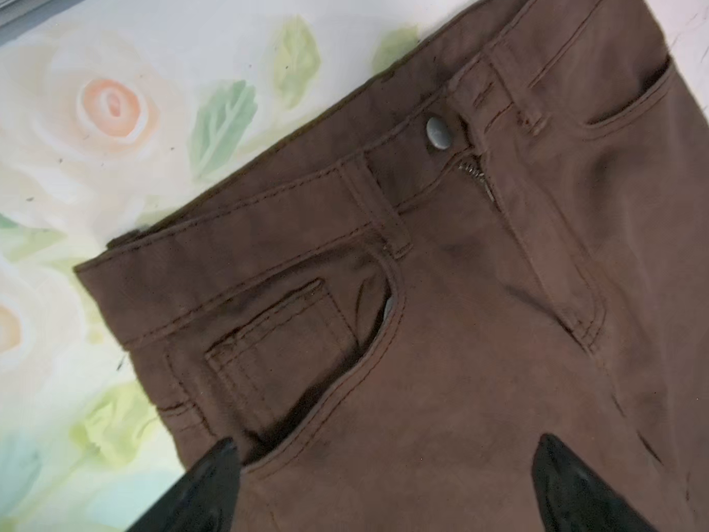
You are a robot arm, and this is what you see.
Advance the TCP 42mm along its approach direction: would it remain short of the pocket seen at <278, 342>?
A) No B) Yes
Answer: B)
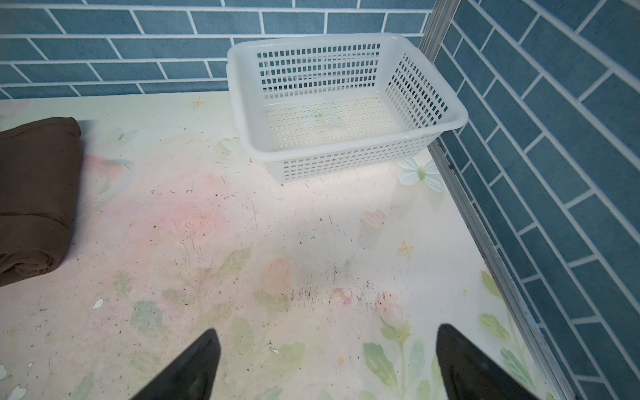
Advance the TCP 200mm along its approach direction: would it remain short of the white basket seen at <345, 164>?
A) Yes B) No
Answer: A)
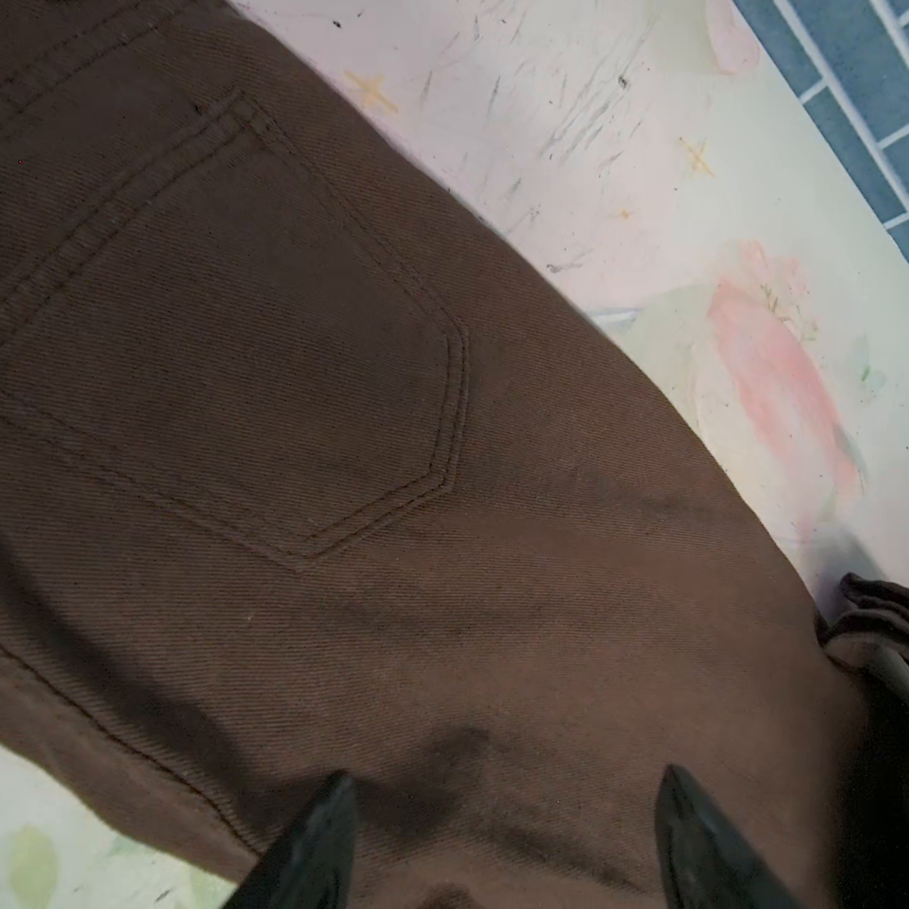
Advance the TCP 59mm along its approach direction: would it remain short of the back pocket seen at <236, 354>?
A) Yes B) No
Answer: A)
